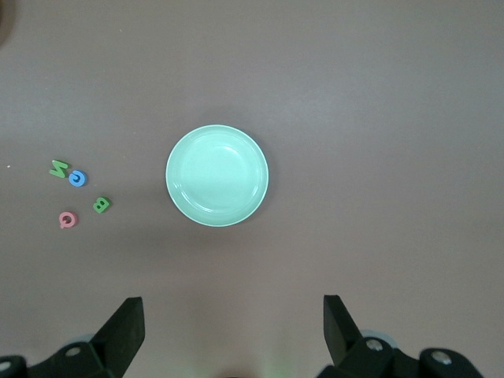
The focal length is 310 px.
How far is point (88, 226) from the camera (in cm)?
63.0
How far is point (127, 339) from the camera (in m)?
0.131
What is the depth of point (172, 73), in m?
0.584
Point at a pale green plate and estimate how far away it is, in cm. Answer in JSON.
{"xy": [216, 167], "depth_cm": 61.0}
